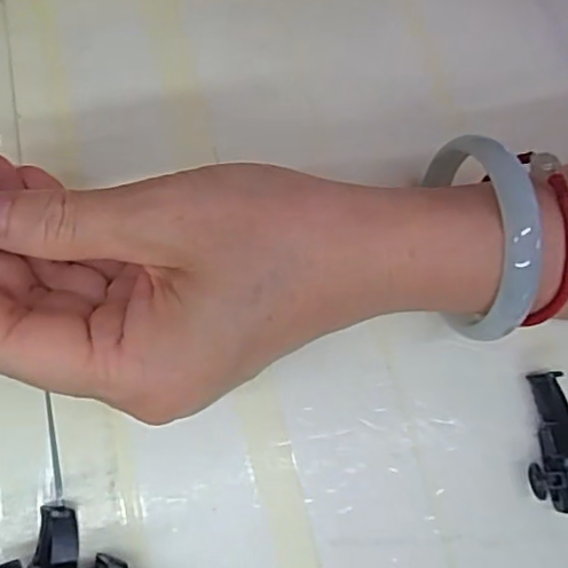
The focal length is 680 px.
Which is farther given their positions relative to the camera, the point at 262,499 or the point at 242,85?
the point at 242,85

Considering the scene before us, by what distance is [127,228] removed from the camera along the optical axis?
17.2 cm

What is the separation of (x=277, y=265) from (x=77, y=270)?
0.070 meters

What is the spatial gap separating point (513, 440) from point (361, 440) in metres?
0.049

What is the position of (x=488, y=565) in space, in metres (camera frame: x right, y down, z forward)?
(0.061, 0.084, 0.228)

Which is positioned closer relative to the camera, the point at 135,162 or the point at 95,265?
the point at 95,265

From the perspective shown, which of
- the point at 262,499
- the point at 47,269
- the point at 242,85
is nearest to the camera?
the point at 47,269

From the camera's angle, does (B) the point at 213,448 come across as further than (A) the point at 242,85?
No

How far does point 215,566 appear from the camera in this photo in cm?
21.5

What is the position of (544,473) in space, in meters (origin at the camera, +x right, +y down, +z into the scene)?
(0.079, 0.057, 0.229)

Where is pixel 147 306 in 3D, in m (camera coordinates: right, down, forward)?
(-0.035, 0.006, 0.171)

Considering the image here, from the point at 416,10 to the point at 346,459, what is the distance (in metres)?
0.169

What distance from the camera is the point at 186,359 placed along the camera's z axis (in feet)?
0.540

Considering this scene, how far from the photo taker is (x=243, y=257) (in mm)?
169

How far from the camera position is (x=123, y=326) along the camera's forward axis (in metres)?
0.170

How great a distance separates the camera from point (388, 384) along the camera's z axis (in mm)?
233

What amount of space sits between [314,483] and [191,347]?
8.1 cm

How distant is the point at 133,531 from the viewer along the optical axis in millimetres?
212

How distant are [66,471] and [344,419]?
89 mm

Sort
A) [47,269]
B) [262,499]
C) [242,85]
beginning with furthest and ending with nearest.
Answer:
[242,85] > [262,499] > [47,269]

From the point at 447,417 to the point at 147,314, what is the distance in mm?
112

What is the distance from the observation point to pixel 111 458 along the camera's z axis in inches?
8.49

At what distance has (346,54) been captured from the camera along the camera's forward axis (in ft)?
0.850
